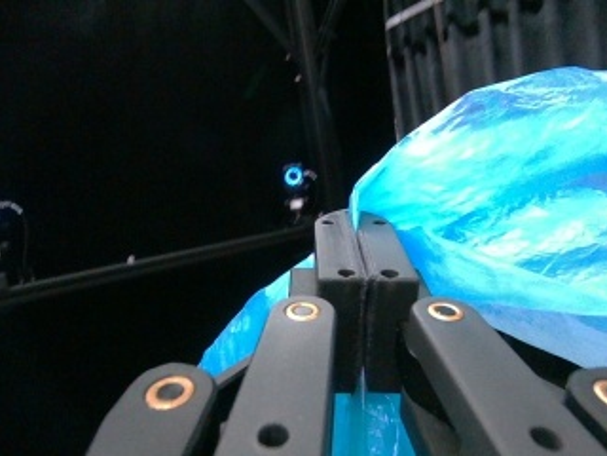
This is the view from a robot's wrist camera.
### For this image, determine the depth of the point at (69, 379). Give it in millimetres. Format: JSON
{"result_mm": 1050}

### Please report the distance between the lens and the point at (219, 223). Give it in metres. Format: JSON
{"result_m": 1.282}

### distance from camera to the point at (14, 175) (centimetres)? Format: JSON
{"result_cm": 98.0}

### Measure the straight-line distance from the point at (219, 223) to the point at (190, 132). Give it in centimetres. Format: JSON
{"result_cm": 28.4}

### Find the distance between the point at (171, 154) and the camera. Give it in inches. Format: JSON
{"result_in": 46.9}

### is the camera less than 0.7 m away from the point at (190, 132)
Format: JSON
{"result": false}

